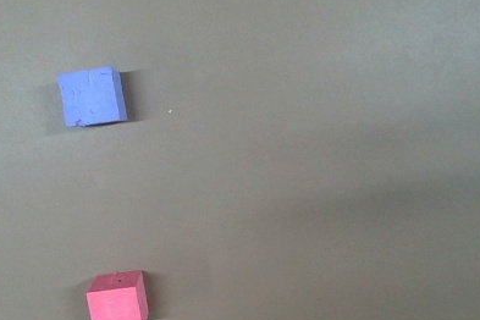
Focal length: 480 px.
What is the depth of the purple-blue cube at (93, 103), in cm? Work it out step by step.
True size ≈ 6.0 cm
Opposite edges: (87, 69), (97, 123)
Apparent size = √((97 - 87)² + (123 - 69)²) = 55 px
Depth = focal length · true size / apparent size = 480 · 6.0 / 55 = 52.4 cm
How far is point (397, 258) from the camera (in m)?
0.618
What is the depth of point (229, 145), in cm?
59.2
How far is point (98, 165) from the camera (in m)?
0.595
